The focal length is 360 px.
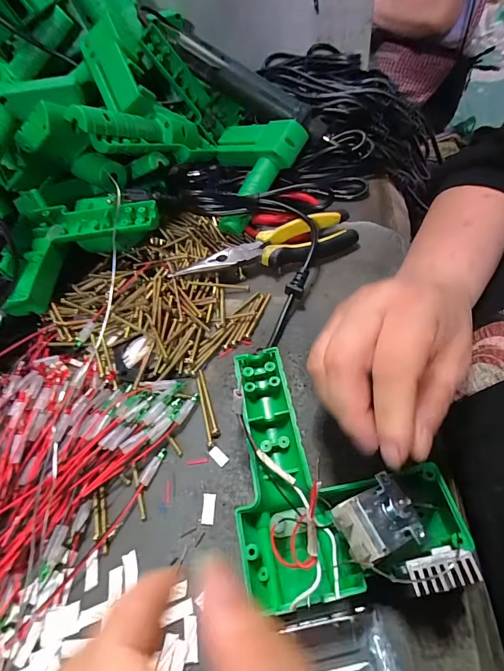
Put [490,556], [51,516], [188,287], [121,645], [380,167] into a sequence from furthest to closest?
1. [380,167]
2. [188,287]
3. [51,516]
4. [490,556]
5. [121,645]

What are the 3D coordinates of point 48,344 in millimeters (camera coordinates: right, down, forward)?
(-181, 7, 332)

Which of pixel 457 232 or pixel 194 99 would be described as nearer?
pixel 457 232

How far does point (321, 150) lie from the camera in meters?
0.457

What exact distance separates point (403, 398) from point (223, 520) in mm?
140

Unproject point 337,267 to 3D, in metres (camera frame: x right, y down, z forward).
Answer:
(0.088, -0.071, 0.364)

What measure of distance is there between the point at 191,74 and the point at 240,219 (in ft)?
0.699

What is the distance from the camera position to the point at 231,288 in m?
0.357

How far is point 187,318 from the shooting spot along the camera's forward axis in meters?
0.329

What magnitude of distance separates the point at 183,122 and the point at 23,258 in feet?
0.788

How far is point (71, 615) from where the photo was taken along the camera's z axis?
0.698ft

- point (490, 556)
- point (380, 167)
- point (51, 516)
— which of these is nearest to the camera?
point (490, 556)

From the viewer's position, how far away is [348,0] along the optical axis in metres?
0.587

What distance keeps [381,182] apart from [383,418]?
39.7cm

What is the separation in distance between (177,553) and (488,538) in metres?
0.181

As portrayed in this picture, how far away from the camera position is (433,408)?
17.7cm

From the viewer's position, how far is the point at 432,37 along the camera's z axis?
37.72 inches

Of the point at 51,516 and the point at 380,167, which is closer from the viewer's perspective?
the point at 51,516

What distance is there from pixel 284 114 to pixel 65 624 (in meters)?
0.523

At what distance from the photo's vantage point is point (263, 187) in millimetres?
414

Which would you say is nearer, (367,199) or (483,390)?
(483,390)

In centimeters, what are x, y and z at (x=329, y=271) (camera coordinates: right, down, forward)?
(7.9, -6.6, 36.2)

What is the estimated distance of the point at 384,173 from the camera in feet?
1.566
